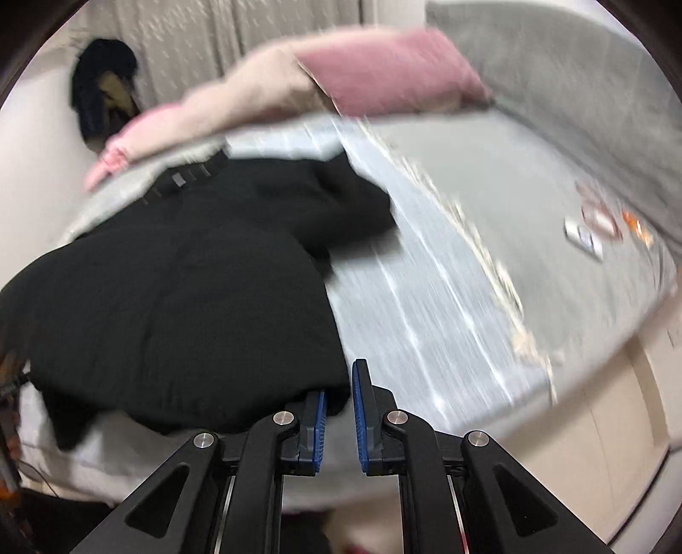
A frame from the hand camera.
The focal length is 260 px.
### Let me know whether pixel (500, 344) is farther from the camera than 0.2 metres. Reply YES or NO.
YES.

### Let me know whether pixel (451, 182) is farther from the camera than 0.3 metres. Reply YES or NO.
YES.

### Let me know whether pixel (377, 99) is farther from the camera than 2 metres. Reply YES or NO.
NO.

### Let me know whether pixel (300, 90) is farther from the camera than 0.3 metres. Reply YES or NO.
YES.

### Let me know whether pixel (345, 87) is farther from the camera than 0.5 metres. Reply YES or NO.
YES.

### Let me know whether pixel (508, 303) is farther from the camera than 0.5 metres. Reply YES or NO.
NO.

